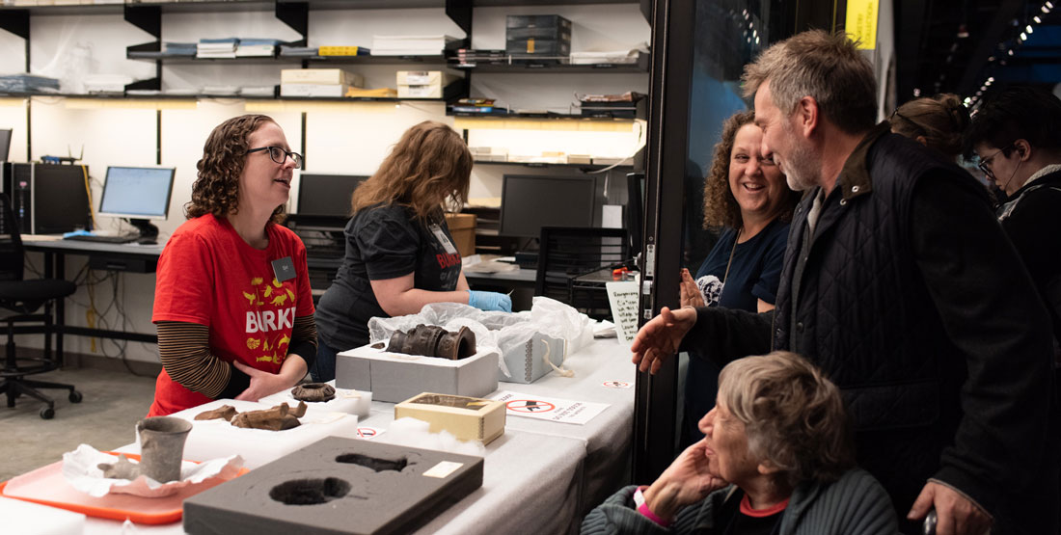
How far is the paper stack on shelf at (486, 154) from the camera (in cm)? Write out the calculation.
Opposite edges: (470, 153), (508, 154)
True size: about 23.2 cm
Apparent size = sqrt((508 - 470)^2 + (154 - 153)^2) = 38 px
Focal length: about 840 px
Distance from the camera = focal length * true size / apparent size = 840 * 23.2 / 38 = 512.8 cm
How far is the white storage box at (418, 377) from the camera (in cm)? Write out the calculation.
Opposite edges: (336, 372), (499, 378)
True size: about 36.7 cm
Apparent size = sqrt((499 - 336)^2 + (378 - 372)^2) = 163 px
Distance from the camera = focal length * true size / apparent size = 840 * 36.7 / 163 = 189.1 cm
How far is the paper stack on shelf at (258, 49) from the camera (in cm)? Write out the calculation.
Opposite edges: (236, 48), (278, 48)
True size: about 26.6 cm
Apparent size = 278 - 236 = 42 px
Distance from the camera = focal length * true size / apparent size = 840 * 26.6 / 42 = 532.0 cm
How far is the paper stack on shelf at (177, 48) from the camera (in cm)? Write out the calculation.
Opposite edges: (162, 49), (197, 50)
True size: about 22.8 cm
Apparent size = sqrt((197 - 162)^2 + (50 - 49)^2) = 35 px
Distance from the camera = focal length * true size / apparent size = 840 * 22.8 / 35 = 547.2 cm
